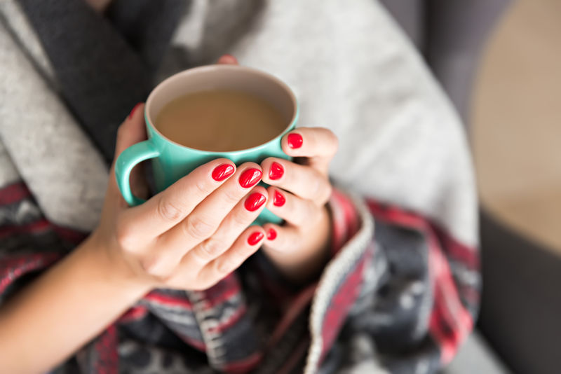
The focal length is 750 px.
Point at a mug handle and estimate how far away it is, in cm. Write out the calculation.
Pixel: (128, 166)
Edges: (123, 197), (141, 141)
Span in pixels = sqrt((141 - 123)**2 + (197 - 141)**2) = 59 px
Actual span ~ 3.4 cm
Depth = focal length * actual span / span in pixels = 750 * 3.4 / 59 = 43.2 cm
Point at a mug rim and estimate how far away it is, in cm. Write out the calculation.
Pixel: (222, 68)
Edges: (145, 104), (298, 103)
Span in pixels = sqrt((298 - 145)**2 + (104 - 103)**2) = 153 px
Actual span ~ 9.3 cm
Depth = focal length * actual span / span in pixels = 750 * 9.3 / 153 = 45.6 cm
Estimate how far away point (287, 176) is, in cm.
44.9
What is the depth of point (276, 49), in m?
0.64
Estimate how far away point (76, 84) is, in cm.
55.9
